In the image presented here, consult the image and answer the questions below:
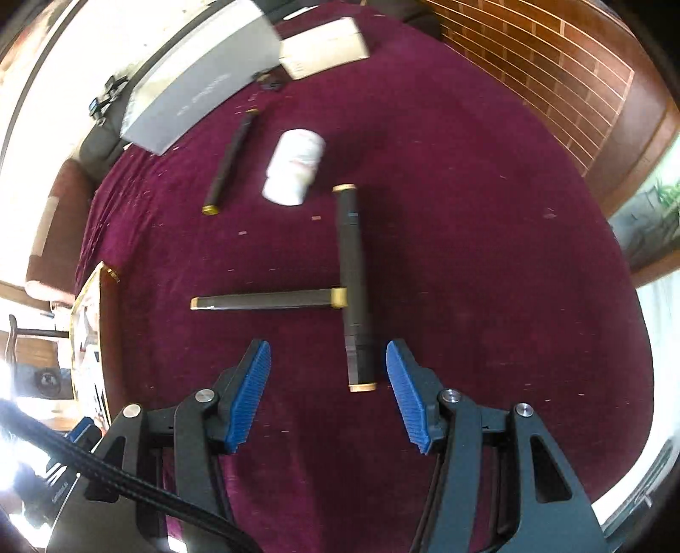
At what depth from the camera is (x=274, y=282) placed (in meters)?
0.208

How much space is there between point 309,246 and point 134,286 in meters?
0.273

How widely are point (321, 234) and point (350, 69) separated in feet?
0.713

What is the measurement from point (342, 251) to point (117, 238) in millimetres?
437

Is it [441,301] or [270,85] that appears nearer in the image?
[441,301]

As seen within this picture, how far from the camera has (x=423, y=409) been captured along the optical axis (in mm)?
72

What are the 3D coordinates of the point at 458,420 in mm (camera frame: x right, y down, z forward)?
(38, 41, 64)

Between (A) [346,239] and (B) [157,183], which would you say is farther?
(B) [157,183]

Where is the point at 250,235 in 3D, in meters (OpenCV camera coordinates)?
(-0.073, -0.043, 0.228)

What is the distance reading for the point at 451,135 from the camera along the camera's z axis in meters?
0.179

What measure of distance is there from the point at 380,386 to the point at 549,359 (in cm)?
12.2

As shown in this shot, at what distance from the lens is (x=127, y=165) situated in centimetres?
42.4

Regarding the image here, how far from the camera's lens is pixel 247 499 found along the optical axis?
0.176 meters

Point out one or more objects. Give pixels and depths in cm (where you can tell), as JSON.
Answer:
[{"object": "wooden cabinet", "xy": [552, 68]}, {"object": "black gold-capped pen", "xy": [355, 289], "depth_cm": 16.9}, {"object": "white bottle", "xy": [295, 166], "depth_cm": 18.8}]

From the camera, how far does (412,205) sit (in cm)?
18.1

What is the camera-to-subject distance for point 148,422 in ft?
0.207

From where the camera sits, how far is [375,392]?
16.5 cm
